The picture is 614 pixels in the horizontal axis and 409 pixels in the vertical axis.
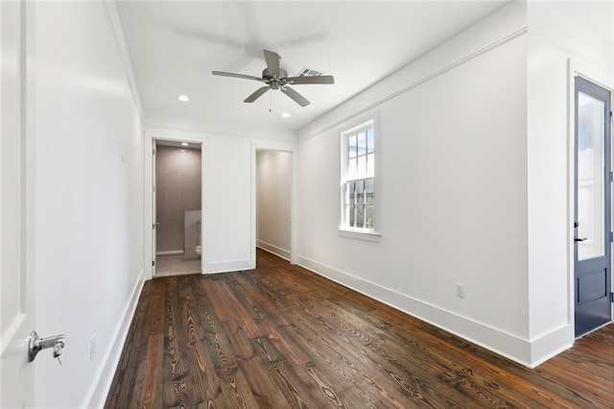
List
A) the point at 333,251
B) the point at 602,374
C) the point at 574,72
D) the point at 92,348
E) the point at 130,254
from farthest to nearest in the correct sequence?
the point at 333,251
the point at 130,254
the point at 574,72
the point at 602,374
the point at 92,348

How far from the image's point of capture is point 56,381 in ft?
3.59

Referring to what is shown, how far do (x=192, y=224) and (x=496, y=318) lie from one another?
249 inches

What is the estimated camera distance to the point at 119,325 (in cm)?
237

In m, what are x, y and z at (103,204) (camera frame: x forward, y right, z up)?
(1.94, -1.42, 0.00)

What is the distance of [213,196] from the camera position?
16.3 feet

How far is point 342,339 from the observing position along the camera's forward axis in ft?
8.41

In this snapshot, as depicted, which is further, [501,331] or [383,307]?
[383,307]

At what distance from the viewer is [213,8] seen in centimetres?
228

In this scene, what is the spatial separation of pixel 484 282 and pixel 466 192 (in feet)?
2.65

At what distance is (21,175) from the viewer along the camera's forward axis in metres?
0.61

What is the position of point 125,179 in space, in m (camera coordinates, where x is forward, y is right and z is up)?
(2.83, -1.85, 0.26)

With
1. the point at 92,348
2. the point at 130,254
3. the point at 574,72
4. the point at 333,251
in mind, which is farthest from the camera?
the point at 333,251

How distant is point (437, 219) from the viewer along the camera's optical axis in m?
2.83

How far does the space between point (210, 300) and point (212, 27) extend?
10.0 feet

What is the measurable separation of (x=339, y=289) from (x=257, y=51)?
10.6ft

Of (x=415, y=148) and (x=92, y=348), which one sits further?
(x=415, y=148)

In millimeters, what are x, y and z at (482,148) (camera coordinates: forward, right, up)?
(2459, 1549, 496)

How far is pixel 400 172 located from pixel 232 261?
135 inches

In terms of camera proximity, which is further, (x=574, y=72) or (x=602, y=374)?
(x=574, y=72)

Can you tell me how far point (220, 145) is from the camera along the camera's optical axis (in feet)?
16.7

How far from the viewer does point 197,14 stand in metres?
2.35

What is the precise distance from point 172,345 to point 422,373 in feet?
6.80
